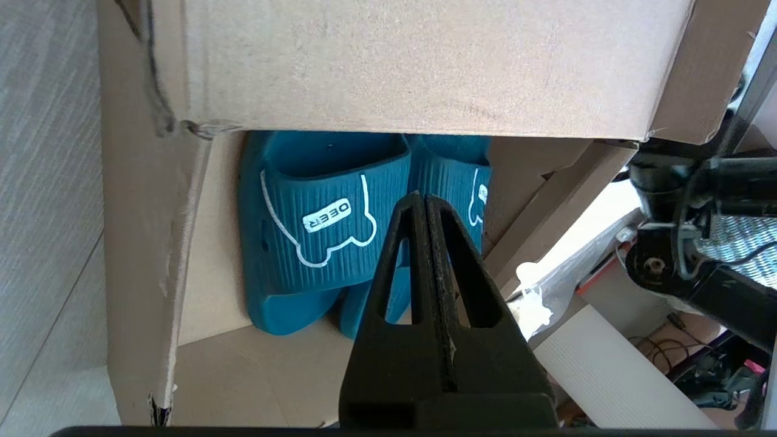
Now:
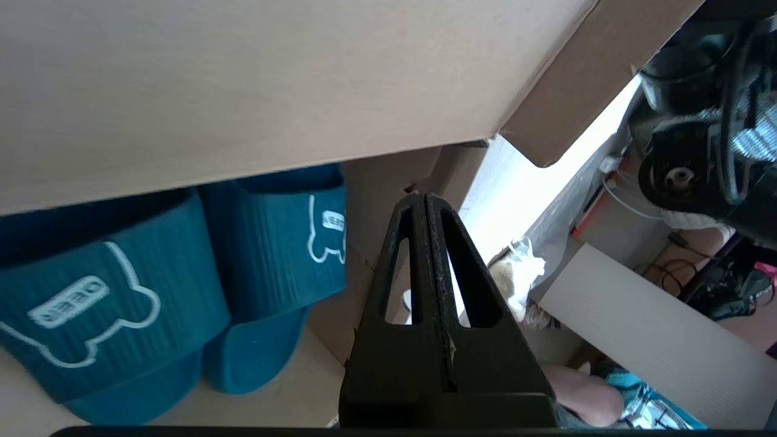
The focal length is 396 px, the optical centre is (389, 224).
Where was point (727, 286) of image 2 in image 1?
[714, 376]
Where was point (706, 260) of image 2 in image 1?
[699, 346]
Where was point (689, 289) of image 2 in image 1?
[678, 370]
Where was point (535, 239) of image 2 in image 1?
[544, 289]
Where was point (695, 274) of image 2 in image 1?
[687, 358]
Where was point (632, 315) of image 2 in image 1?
[620, 383]
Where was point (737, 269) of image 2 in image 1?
[728, 362]
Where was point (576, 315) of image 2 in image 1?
[566, 371]
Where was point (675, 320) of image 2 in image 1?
[660, 396]
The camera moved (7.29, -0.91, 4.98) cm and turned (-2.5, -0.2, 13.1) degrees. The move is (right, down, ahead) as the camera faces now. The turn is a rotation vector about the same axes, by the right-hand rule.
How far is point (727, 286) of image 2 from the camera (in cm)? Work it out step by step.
Match in image 1: (714, 376)
Lens distortion: small
With the camera's turn undone = (714, 376) rotated by (2.5, 0.2, -13.1) degrees = (736, 281)
Shift in x = 736 - 727 = 9 px, too small to triangulate
Depth by eye ~ 127.1 cm
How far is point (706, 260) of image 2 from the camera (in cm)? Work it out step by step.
Match in image 1: (699, 346)
Lens distortion: small
With the camera's turn undone = (699, 346) rotated by (2.5, 0.2, -13.1) degrees = (716, 255)
Shift in x = 716 - 706 = 10 px
Pixels from centre = 716 - 389 = 327 px
Depth = (focal length * move right - pixels from centre * move ahead) / shift = (396 * 7.29 - 327 * 4.98) / 10 = (2886.84 - 1628.46) / 10 = 1258.38 / 10 = 125.8 cm
